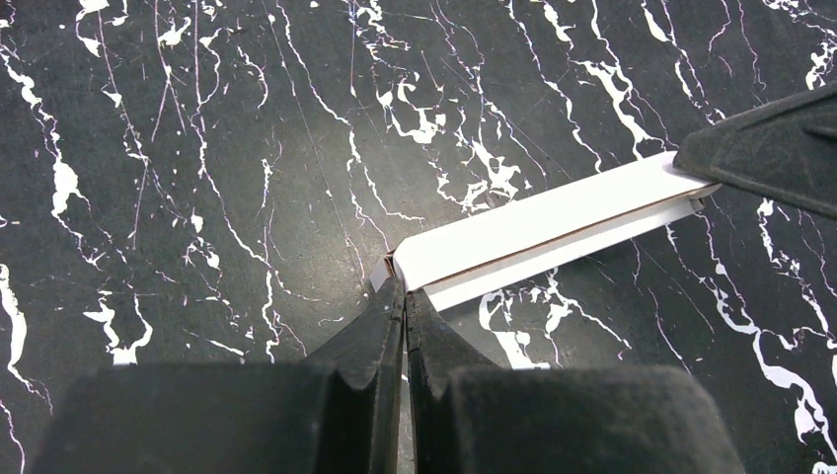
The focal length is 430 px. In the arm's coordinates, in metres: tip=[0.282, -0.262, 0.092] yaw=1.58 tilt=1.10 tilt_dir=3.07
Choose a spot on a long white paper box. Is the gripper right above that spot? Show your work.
Long white paper box: at (469, 257)
Where the gripper would land: (383, 306)
Offset right in the image ≈ 0.020 m
Offset up in the image ≈ 0.011 m
Image right, in the arm's axes = (cos(yaw), sin(yaw)) = (cos(1.58), sin(1.58)) = (-0.009, 1.000)
Image up, in the arm's axes = (-sin(yaw), cos(yaw)) = (-1.000, -0.009)
Move = offset right × image right + offset up × image up = 0.020 × (-0.009, 1.000) + 0.011 × (-1.000, -0.009) = (-0.011, 0.020) m
Goal = tip + move = (0.282, -0.262) + (-0.011, 0.020) = (0.271, -0.242) m
Distance to move = √((-0.011)² + 0.020²) = 0.023 m
Lined up (within 0.02 m)? 0.023 ≥ 0.02, so no
